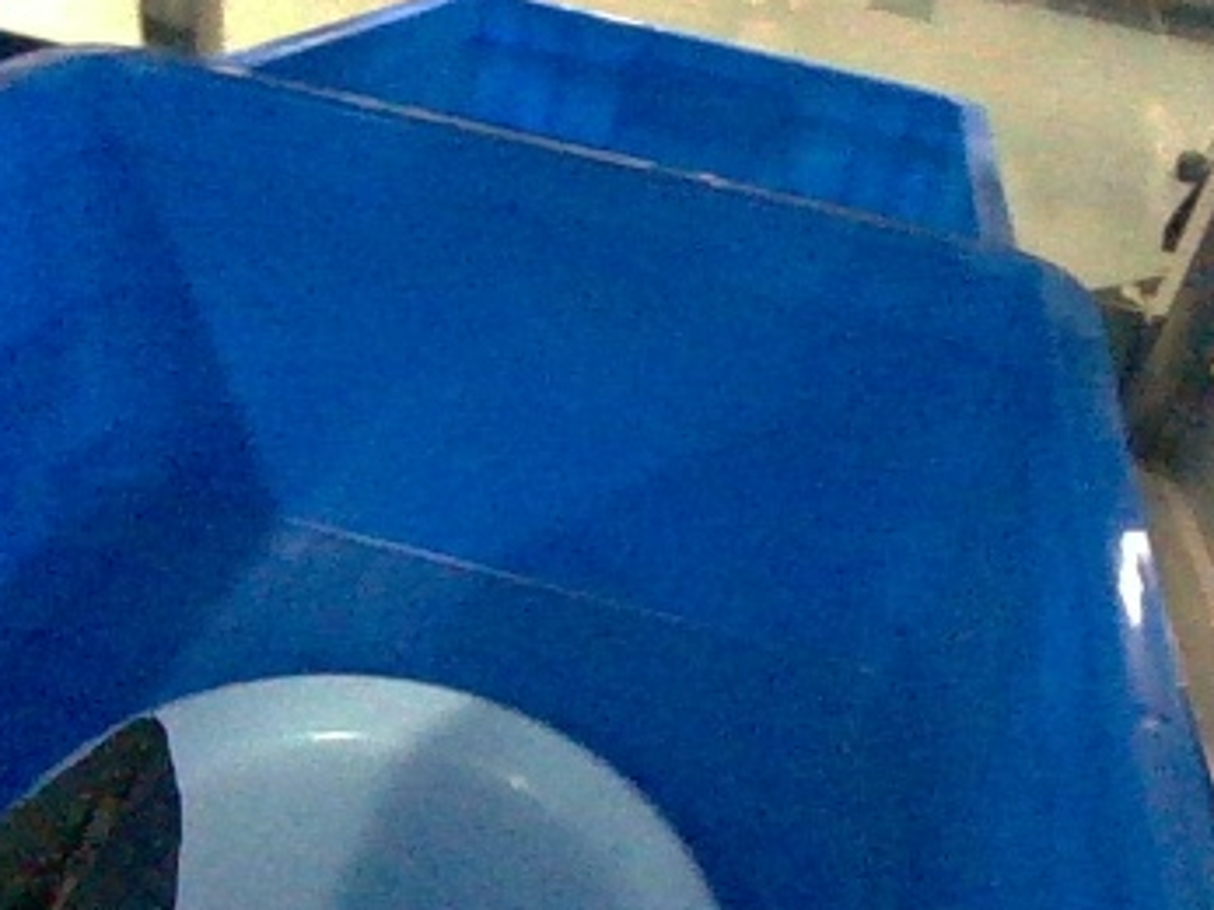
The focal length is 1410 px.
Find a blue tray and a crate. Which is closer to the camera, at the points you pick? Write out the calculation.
Blue tray: at (78, 397), depth: about 46.6 cm
Crate: at (467, 54), depth: about 86.5 cm
Compare the depths: 46.6 < 86.5
Answer: blue tray
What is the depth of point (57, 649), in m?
0.44
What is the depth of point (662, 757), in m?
0.46
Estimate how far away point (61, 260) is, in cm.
44.1
